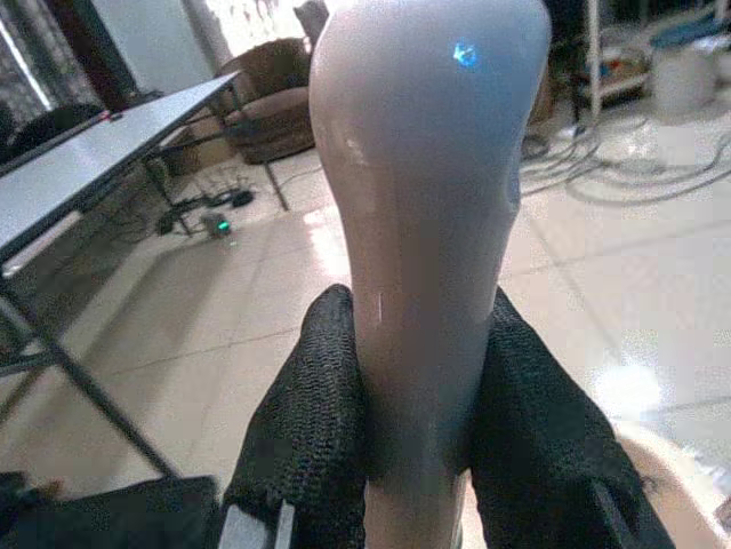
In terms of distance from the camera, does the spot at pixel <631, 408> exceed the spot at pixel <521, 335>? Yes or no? yes
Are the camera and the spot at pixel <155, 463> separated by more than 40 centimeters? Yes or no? yes
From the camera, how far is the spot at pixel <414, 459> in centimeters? Somewhere near 7.2 centimeters.
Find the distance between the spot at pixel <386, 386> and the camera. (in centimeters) Around 6.6 centimeters.
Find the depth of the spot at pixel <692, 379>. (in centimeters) I'd estimate 89.7 centimeters.
